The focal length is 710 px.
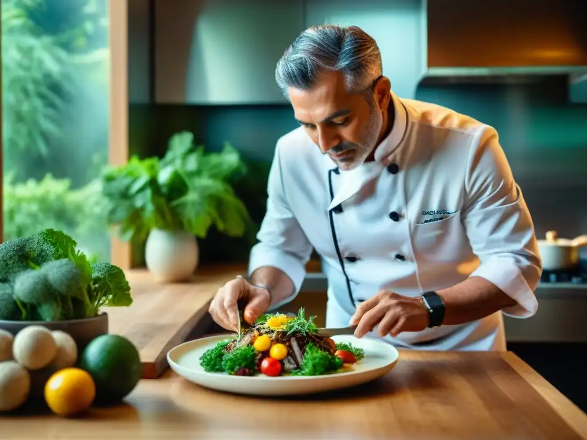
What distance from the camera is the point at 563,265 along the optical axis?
282cm

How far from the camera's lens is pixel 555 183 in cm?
328

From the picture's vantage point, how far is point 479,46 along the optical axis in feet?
9.26

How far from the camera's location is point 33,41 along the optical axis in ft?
9.48

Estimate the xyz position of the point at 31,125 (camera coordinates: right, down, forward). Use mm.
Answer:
(-1080, -389, 2924)

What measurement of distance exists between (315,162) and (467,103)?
158 cm

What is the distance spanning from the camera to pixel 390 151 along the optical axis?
178 cm

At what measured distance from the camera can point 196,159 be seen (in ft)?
9.40

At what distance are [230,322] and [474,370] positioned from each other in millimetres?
500

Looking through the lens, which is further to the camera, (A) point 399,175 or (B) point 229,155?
(B) point 229,155

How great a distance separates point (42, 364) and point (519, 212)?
1131 mm

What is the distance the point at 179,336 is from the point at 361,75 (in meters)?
0.78

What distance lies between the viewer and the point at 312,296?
287cm

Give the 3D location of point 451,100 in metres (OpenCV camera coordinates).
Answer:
(0.73, -0.55, 3.29)

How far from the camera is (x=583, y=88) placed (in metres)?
3.04

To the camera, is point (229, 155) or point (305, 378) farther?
point (229, 155)

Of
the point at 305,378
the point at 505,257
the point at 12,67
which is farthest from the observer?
the point at 12,67

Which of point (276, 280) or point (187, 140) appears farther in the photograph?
point (187, 140)

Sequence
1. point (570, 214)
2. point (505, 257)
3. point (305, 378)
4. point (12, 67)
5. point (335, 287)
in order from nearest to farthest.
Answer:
point (305, 378)
point (505, 257)
point (335, 287)
point (12, 67)
point (570, 214)

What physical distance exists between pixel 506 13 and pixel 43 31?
1.89 meters

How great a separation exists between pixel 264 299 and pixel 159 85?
1857mm

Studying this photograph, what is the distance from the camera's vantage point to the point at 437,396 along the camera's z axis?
47.0 inches

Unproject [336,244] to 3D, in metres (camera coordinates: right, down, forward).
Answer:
(0.12, 0.07, 1.93)
